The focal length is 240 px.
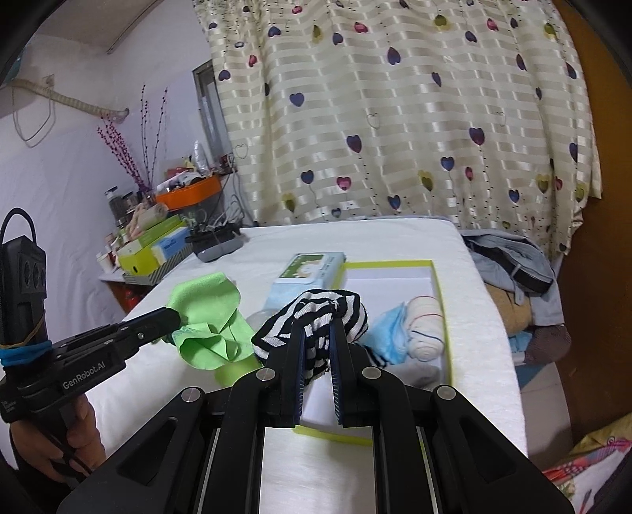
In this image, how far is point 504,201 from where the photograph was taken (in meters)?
0.636

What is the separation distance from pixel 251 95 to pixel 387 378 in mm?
852

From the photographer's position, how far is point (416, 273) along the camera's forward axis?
0.376m

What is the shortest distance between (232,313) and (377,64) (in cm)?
78.0

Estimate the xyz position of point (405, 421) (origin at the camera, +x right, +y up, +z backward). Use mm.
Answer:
(26, -44, -55)

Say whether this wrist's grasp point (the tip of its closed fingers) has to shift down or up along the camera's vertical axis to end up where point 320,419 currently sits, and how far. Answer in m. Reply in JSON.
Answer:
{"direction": "down", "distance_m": 0.124}

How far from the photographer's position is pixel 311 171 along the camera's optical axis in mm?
766

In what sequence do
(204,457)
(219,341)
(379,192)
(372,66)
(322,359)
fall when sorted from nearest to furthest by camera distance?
(204,457) < (322,359) < (219,341) < (372,66) < (379,192)

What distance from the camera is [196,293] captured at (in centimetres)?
18.3

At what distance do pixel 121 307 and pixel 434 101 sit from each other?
5.513 feet

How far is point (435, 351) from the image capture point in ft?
0.734

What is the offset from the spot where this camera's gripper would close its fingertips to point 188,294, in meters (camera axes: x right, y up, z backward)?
(-0.104, 0.013, -0.050)

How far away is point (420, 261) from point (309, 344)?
0.314 m

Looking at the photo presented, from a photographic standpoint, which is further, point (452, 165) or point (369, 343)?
point (452, 165)

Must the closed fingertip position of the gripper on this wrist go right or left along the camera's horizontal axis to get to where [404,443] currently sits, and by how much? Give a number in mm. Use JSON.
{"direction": "right", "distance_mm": 22}

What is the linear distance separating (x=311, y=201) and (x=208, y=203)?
467mm

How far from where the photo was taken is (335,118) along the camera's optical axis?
2.269 feet

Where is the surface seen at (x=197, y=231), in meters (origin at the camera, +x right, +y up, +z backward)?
(-0.331, 0.095, -0.629)

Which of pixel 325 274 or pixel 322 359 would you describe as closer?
pixel 322 359

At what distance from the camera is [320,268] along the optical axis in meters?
0.353

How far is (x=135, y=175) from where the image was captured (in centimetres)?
90.4

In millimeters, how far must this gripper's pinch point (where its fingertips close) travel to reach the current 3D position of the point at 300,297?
25

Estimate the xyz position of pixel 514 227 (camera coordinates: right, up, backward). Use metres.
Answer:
(0.725, 0.136, -0.653)

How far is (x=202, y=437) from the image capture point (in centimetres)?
5.5

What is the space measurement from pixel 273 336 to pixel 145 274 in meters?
0.753

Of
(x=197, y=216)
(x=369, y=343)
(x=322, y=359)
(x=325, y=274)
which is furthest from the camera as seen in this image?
(x=197, y=216)

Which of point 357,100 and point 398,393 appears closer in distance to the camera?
point 398,393
